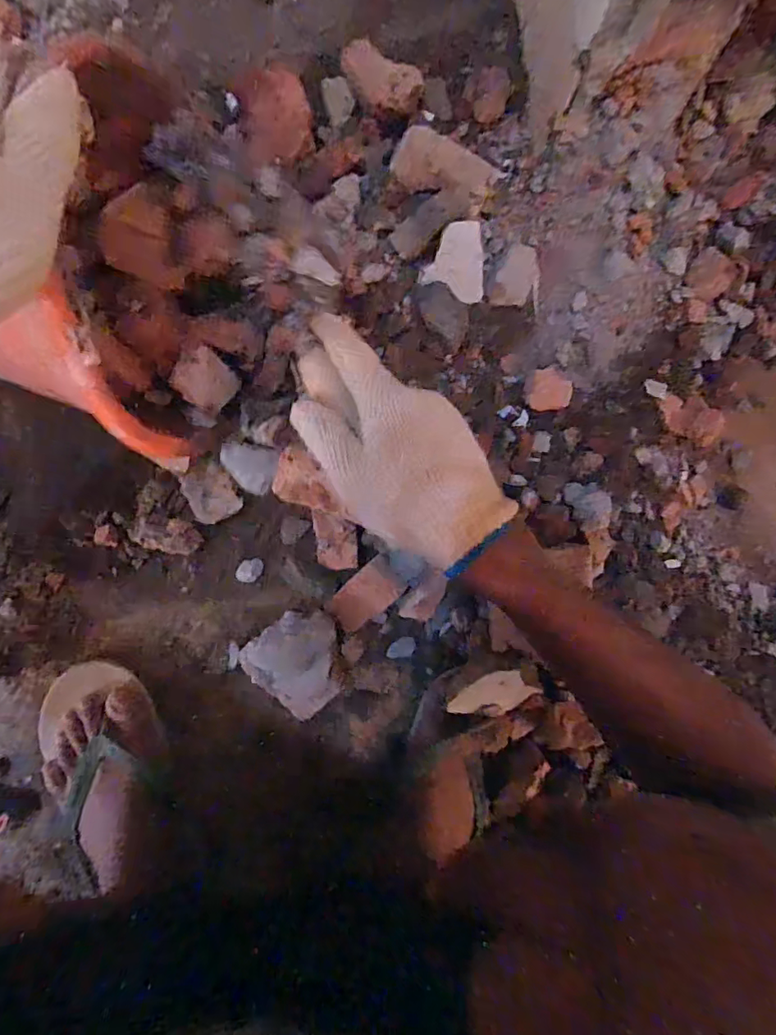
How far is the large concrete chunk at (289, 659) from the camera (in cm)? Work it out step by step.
Endpoints: (252, 683), (330, 618)
Physical span ≈ 9.9 cm
Apparent span = √((330 − 252)² + (683 − 618)²) = 102 px
Focal length ≈ 530 px
Distance = focal length × physical span / apparent span = 530 × 9.9 / 102 = 51.4 cm
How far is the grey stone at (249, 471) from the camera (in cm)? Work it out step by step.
Endpoints: (219, 457), (277, 471)
Physical span ≈ 5.3 cm
Apparent span = √((277 − 219)² + (471 − 457)²) = 60 px
Distance = focal length × physical span / apparent span = 530 × 5.3 / 60 = 46.8 cm
